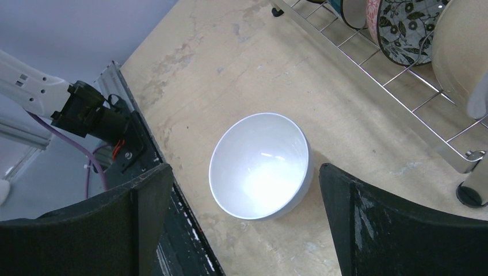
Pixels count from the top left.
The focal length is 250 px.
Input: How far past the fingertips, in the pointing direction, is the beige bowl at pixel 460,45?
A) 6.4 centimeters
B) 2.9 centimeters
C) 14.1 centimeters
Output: A
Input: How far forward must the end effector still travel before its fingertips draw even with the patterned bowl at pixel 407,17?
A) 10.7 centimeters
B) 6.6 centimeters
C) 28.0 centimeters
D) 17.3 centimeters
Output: D
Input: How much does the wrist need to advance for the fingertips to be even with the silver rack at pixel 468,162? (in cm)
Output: 1.2 centimeters
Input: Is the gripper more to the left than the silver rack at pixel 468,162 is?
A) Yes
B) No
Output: A
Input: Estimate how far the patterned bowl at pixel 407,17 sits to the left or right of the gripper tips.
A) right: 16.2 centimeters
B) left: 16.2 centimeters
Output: A
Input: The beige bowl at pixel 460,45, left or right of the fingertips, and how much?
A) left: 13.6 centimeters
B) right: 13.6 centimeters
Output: B
